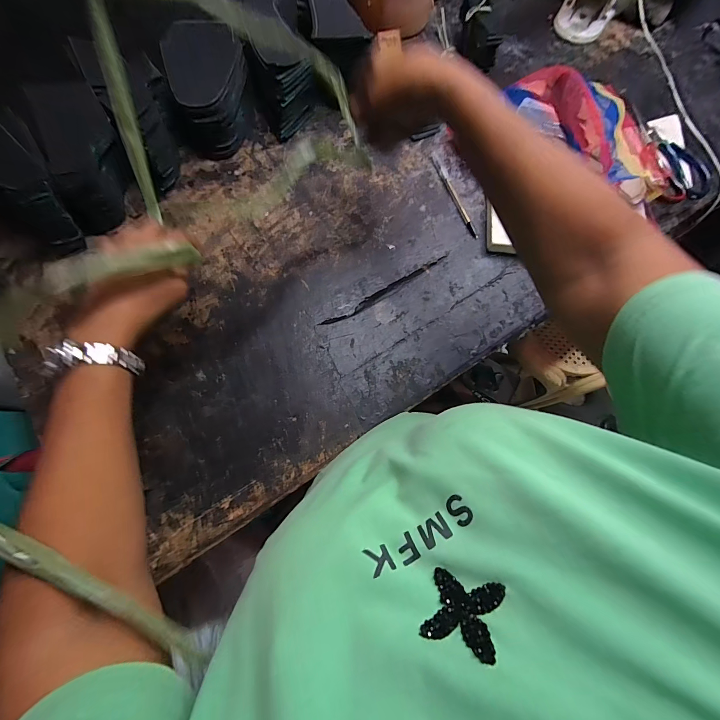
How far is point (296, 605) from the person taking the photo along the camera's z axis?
16.6 centimetres

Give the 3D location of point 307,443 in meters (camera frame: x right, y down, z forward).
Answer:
(-0.063, 0.100, 0.385)

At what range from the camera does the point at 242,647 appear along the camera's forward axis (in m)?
0.173

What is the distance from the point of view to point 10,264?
434 mm

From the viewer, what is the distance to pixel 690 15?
595 millimetres

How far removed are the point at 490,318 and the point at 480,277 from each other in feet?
0.207

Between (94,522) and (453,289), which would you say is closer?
(94,522)

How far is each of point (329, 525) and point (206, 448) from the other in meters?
0.247

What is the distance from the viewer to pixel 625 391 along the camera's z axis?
216 mm

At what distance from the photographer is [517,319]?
43.6 centimetres

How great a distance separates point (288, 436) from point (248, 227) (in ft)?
0.996

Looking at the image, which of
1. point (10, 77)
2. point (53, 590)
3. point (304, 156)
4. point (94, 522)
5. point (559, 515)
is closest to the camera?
point (559, 515)

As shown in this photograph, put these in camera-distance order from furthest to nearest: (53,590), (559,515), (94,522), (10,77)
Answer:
(10,77) → (94,522) → (53,590) → (559,515)

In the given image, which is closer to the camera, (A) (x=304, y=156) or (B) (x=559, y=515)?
(B) (x=559, y=515)

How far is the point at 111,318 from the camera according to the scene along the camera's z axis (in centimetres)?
26.3

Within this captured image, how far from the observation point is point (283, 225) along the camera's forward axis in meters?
0.464

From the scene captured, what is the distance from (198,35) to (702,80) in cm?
83.5

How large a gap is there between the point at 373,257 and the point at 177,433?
1.119ft

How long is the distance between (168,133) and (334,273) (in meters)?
0.312

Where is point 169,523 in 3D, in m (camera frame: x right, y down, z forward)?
(-0.212, 0.182, 0.356)

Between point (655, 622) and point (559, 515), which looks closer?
point (655, 622)

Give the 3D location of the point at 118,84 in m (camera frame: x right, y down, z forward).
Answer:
(-0.235, -0.267, 0.312)

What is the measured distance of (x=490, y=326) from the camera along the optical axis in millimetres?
432
